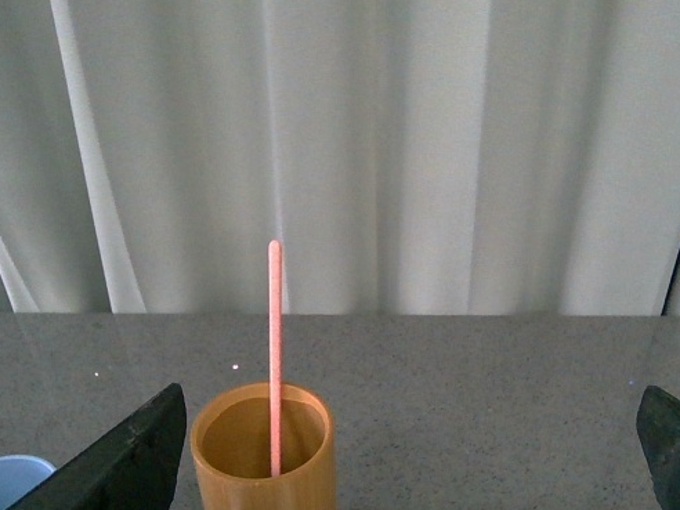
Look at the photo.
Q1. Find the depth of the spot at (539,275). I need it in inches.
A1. around 24.9 inches

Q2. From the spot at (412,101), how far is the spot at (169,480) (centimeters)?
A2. around 49.3 centimeters

